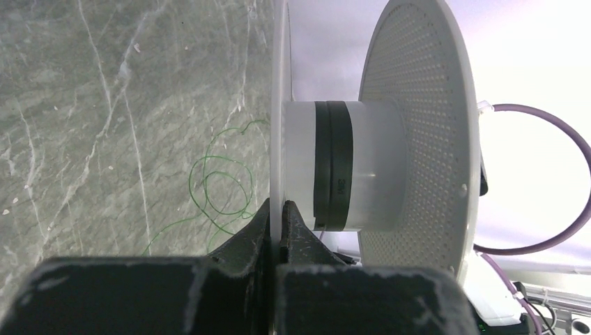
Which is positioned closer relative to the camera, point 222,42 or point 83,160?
point 83,160

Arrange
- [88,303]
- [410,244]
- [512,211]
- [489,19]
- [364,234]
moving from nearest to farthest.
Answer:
[88,303] → [410,244] → [364,234] → [489,19] → [512,211]

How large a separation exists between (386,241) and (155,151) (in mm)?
306

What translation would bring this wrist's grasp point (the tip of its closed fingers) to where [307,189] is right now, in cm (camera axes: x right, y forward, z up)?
(1.3, 1.0, 0.7)

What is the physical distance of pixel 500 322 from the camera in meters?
0.445

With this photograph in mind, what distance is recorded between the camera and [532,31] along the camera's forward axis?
0.507 metres

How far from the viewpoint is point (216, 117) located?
466mm

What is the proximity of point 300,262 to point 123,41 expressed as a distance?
0.359m

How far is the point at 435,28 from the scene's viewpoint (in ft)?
0.419

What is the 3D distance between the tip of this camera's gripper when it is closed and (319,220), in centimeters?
3.0

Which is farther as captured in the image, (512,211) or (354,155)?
(512,211)

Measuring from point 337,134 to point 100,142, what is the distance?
0.890ft

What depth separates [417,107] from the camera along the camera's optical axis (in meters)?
0.146

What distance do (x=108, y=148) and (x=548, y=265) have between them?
90.7 cm

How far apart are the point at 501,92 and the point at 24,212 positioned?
728 millimetres

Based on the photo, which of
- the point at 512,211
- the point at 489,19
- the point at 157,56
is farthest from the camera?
the point at 512,211

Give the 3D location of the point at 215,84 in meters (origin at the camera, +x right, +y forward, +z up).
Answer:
(-0.123, 0.462, 0.130)

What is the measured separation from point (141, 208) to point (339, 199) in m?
0.285

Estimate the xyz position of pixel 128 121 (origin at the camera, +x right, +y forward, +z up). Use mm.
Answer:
(-188, 339, 55)

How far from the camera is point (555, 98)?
0.543m

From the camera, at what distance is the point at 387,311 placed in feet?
0.102

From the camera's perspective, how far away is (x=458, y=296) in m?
0.033

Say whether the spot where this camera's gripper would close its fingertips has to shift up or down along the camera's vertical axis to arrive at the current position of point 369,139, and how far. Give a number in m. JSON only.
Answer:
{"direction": "up", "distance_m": 0.034}

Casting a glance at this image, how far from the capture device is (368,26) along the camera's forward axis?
1.963 ft

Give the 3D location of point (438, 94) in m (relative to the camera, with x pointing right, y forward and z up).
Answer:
(0.061, 0.128, 0.032)

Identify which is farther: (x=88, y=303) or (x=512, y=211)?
(x=512, y=211)

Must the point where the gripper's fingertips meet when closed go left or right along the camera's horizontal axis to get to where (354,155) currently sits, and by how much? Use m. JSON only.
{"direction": "right", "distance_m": 0.038}
